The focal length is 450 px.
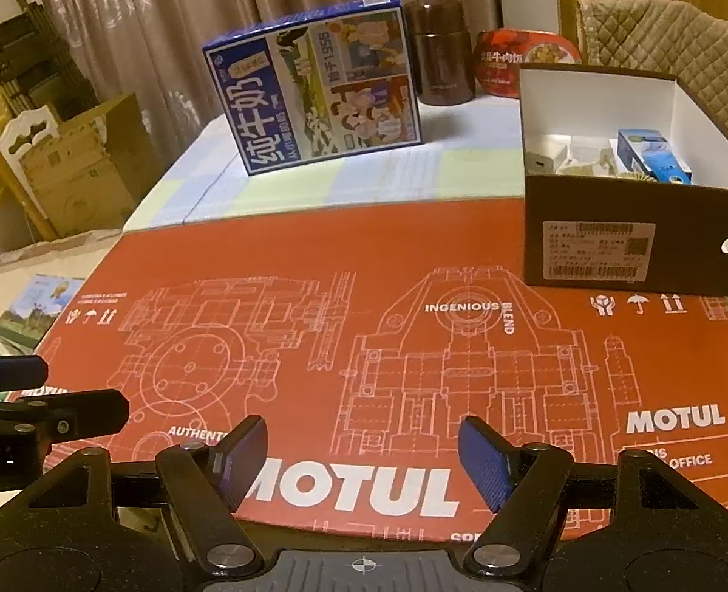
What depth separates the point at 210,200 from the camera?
657mm

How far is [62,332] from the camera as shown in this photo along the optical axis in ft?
1.642

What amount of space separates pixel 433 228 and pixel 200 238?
309mm

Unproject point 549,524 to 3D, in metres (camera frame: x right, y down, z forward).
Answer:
(0.031, 0.038, 0.065)

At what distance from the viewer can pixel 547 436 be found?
29.5 cm

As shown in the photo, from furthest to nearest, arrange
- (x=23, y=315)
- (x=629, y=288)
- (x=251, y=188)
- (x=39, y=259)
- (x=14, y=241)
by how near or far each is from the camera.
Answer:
1. (x=14, y=241)
2. (x=39, y=259)
3. (x=23, y=315)
4. (x=251, y=188)
5. (x=629, y=288)

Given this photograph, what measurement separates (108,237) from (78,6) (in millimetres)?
1226

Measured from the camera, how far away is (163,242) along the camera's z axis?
1.980ft

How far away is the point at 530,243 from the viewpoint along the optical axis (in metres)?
0.373

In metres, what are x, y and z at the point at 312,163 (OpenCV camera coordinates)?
(-0.077, -0.203, 0.675)

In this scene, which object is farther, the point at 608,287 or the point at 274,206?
the point at 274,206

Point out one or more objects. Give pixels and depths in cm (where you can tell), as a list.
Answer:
- jar (441, 54): 69.9 cm
- milk carton box (316, 84): 58.6 cm
- small carton (650, 154): 46.6 cm
- open shoebox (644, 236): 33.0 cm
- worktop (304, 182): 63.8 cm
- food bowl (523, 57)

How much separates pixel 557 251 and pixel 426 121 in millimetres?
429

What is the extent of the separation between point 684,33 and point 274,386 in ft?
3.086

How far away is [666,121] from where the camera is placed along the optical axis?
1.731 feet

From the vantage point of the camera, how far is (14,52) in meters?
1.305

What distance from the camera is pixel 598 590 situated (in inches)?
1.76

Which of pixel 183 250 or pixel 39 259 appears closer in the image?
pixel 183 250
